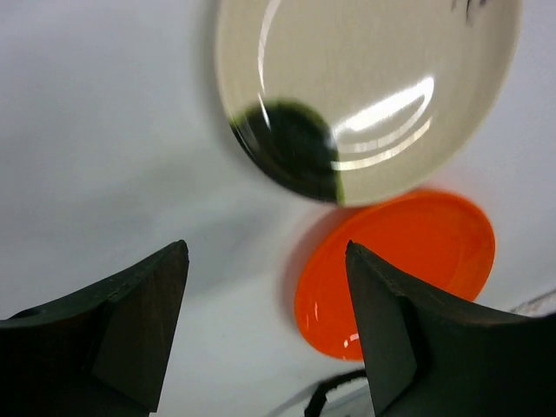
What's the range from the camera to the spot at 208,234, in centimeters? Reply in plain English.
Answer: The spot at 208,234 has a depth from the camera of 20.3 centimeters.
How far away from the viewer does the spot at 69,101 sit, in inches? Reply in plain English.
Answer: Seen from the camera, the spot at 69,101 lies at a depth of 6.1 inches.
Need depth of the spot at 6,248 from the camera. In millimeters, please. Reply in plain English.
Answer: In this image, the depth of the spot at 6,248 is roughly 180 millimeters.
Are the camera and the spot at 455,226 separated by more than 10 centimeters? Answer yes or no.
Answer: yes
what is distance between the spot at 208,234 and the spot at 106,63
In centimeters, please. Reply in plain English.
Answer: As the crow flies, the spot at 208,234 to the spot at 106,63 is 10.1 centimeters.
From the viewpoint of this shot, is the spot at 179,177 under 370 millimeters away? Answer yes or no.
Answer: yes
